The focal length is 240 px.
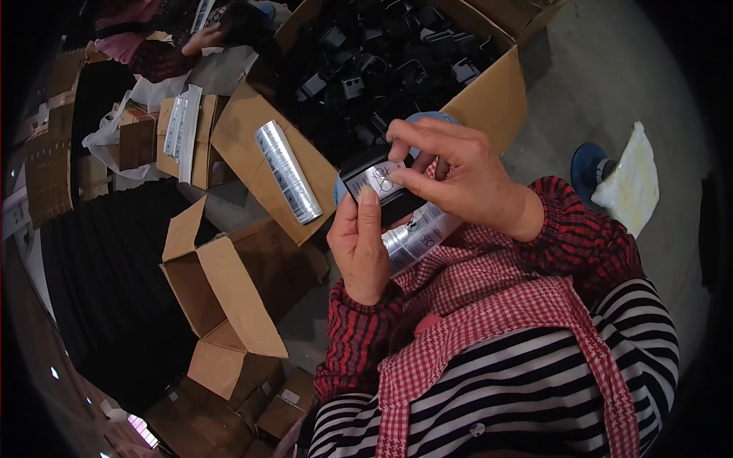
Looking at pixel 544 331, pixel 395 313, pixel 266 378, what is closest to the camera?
pixel 544 331

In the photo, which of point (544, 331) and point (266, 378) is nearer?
point (544, 331)

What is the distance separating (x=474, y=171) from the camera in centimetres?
15.9

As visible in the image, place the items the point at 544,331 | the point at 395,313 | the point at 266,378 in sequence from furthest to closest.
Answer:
the point at 266,378 → the point at 395,313 → the point at 544,331

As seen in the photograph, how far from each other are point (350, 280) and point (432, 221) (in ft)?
0.563

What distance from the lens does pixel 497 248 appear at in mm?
325

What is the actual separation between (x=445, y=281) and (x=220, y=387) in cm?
62.3

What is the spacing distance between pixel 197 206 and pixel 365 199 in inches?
20.69

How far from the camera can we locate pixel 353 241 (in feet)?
0.755

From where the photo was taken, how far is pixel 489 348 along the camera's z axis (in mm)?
186

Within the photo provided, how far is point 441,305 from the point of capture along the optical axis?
0.334m

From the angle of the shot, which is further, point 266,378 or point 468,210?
point 266,378

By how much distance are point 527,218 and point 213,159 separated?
88.2 centimetres

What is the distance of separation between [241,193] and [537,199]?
3.707 ft

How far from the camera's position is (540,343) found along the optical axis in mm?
151

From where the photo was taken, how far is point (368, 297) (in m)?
0.240

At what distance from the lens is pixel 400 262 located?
0.377 metres

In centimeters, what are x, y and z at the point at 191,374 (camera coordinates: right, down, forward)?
(-54.7, 45.6, 50.8)

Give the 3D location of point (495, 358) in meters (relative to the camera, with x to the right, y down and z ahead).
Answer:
(0.132, 0.122, 0.178)

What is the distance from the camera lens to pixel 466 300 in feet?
1.058

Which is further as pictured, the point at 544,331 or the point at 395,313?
the point at 395,313

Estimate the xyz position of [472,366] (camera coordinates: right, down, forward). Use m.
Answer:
(0.113, 0.133, 0.189)

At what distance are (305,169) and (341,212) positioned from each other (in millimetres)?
391
